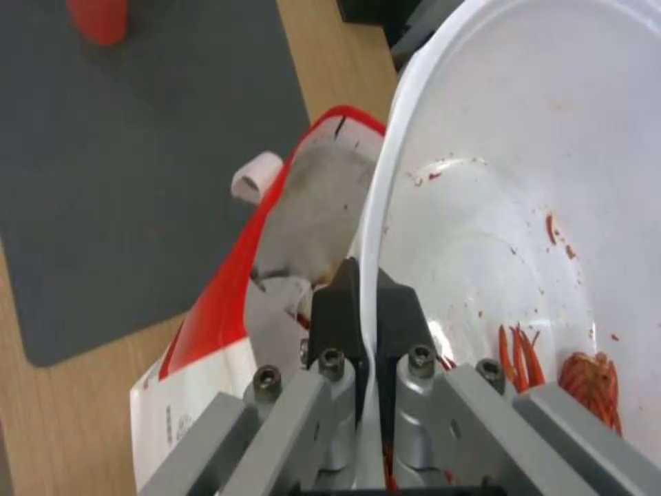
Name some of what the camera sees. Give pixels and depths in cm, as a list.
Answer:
- bowl (524, 178): 19.5 cm

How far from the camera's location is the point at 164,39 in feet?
1.520

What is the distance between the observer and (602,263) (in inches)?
7.76

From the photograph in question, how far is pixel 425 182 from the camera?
181 millimetres

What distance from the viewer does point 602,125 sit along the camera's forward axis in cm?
17.6

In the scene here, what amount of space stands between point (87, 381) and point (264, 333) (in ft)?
0.603

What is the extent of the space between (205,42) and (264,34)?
4.11 inches

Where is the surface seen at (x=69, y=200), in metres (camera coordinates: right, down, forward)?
(-0.291, -0.038, 0.368)

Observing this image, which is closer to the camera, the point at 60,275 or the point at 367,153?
the point at 367,153

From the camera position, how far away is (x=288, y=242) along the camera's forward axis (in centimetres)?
36.3

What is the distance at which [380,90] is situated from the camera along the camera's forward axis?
2.296 ft

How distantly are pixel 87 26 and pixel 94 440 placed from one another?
1.154 feet

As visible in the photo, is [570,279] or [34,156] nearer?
[570,279]

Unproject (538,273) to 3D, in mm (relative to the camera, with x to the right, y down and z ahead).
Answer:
(125, 12, 201)

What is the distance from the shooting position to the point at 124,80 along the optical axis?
1.393 feet

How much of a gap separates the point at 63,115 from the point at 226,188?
0.628ft

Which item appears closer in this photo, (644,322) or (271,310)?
(644,322)

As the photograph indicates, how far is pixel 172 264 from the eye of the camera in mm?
411
